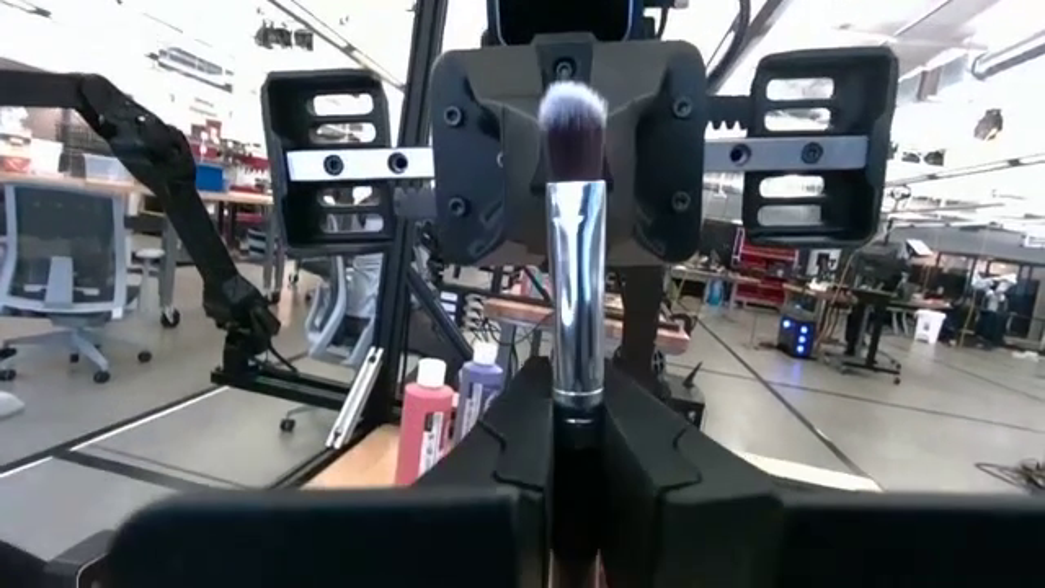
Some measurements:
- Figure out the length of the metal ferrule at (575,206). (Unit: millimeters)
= 36
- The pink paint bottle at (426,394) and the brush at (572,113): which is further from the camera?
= pink paint bottle
